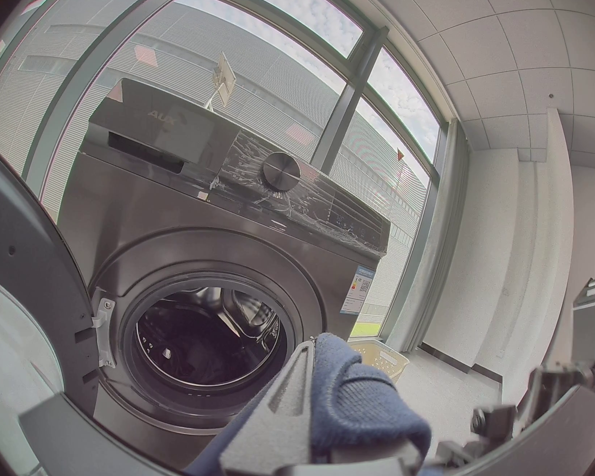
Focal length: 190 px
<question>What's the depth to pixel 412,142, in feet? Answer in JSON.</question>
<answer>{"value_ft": 4.9}</answer>
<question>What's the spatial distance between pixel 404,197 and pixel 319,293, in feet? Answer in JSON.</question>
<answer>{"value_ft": 5.6}</answer>
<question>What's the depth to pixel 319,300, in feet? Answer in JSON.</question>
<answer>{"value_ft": 1.2}</answer>
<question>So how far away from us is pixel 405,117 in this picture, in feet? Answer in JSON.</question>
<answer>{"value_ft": 4.8}</answer>
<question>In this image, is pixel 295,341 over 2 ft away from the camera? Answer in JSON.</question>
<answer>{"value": false}</answer>
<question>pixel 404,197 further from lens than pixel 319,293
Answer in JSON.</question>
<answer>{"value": true}</answer>
